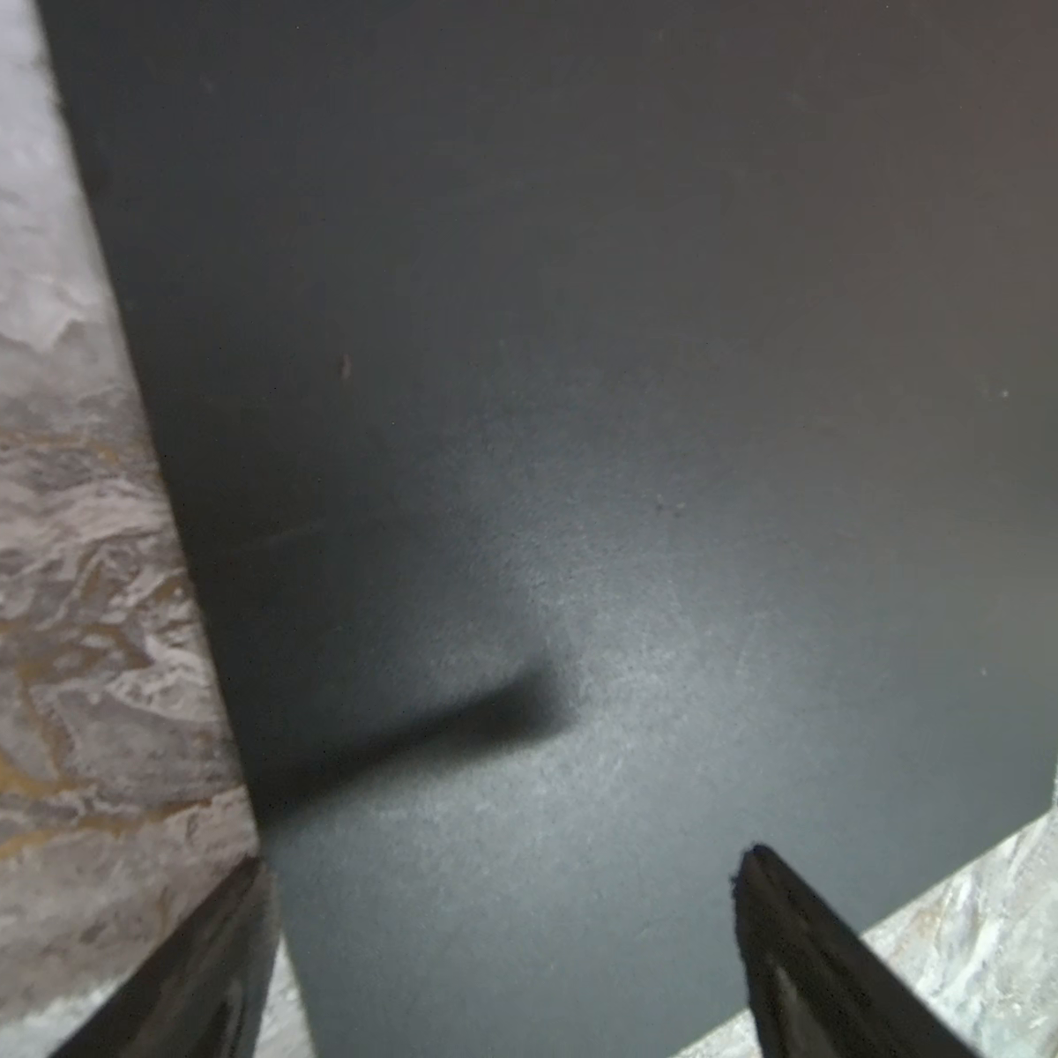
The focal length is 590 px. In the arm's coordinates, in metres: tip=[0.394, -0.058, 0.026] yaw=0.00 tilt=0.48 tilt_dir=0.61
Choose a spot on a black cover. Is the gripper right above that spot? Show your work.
Black cover: pixel (592, 459)
Spot straight below the gripper: (463, 824)
Gap right in the picture ≈ 0.024 m
Gap up in the picture ≈ 0.062 m
Picture right, in the arm's axes = (cos(yaw), sin(yaw)) = (cos(0.00), sin(0.00)) = (1.000, 0.000)
Picture up, in the arm's axes = (-sin(yaw), cos(yaw)) = (0.000, 1.000)
Move = gap right · picture right + gap up · picture up = 0.024 · (1.000, 0.000) + 0.062 · (0.000, 1.000) = (0.024, 0.062) m
New position = tip + move = (0.394, -0.058) + (0.024, 0.062) = (0.418, 0.004) m
Distance to move = √(0.024² + 0.062²) = 0.066 m
Lined up (within 0.02 m)? 0.066 ≥ 0.02, so no
